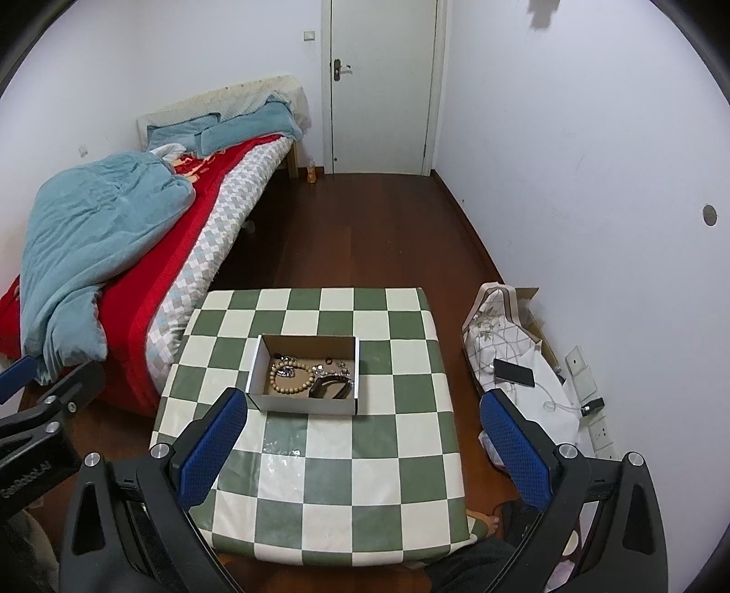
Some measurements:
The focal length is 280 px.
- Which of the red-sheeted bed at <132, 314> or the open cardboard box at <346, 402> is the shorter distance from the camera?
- the open cardboard box
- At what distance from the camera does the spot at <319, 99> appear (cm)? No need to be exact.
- 170 cm
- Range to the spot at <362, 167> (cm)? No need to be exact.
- 219 cm
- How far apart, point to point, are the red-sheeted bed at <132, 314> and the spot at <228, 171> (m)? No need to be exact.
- 0.91 m
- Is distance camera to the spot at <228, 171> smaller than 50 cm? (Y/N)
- N
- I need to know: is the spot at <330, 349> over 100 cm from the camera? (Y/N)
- N
